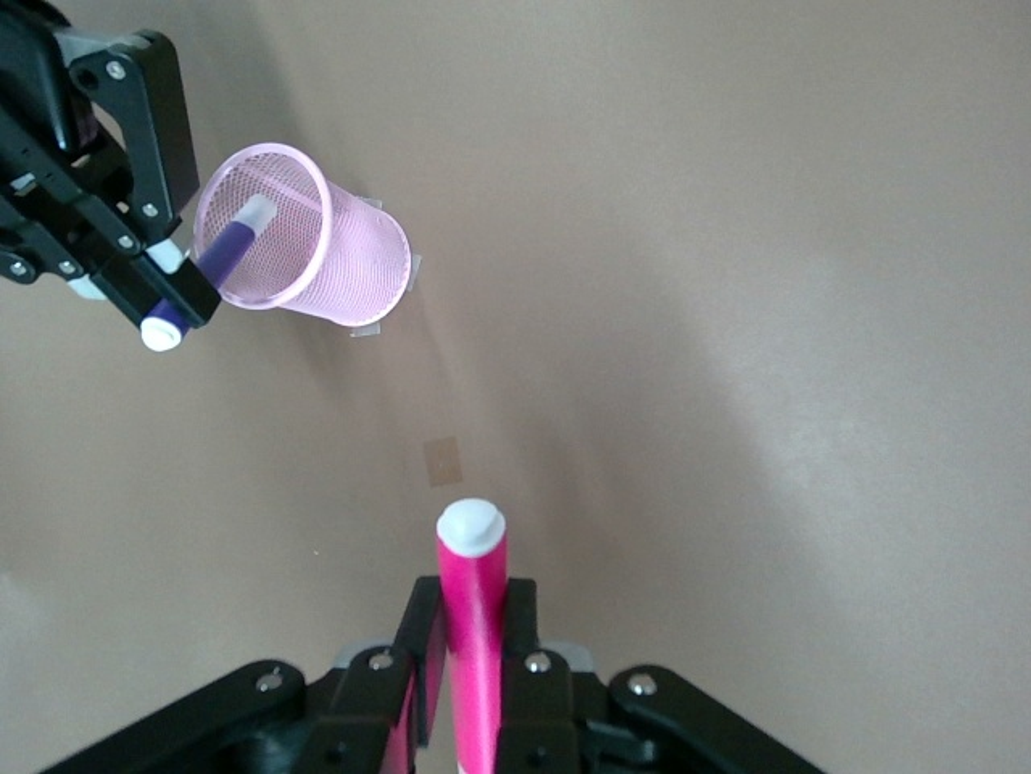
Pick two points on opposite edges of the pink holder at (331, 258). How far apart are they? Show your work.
Real span ≈ 8.0 cm
Edges: (255, 309), (341, 188)
Apparent span = √((341 - 255)² + (309 - 188)²) = 148 px
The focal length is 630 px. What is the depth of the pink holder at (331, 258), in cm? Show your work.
Distance = focal length · real span / apparent span = 630 · 8.0 / 148 = 34.1 cm
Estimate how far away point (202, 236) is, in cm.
34.5
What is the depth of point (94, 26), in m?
0.509
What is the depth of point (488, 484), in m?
0.392
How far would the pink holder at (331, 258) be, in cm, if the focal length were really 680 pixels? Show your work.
Distance = focal length · real span / apparent span = 680 · 8.0 / 148 = 36.8 cm
